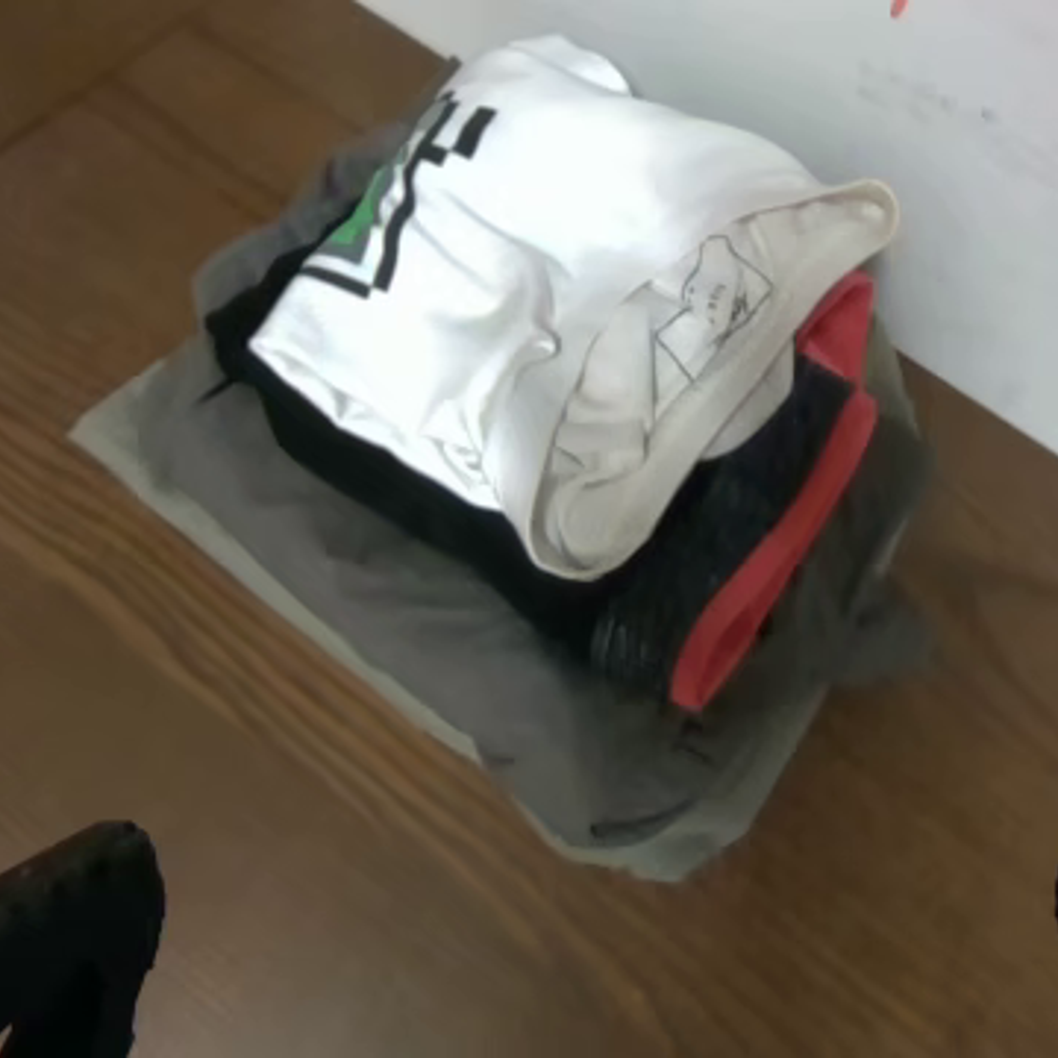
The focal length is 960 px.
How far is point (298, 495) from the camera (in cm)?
37.7
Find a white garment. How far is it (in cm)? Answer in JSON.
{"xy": [533, 324], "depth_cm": 35.6}
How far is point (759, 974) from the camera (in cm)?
39.1
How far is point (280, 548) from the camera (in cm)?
36.9
